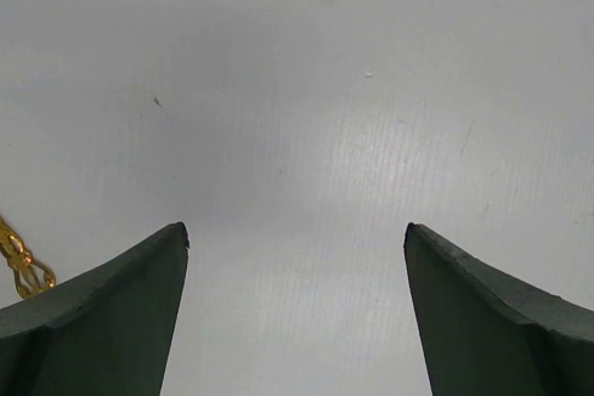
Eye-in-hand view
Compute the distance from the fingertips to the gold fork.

From the end effector fingertips to the gold fork it is 9.4 in.

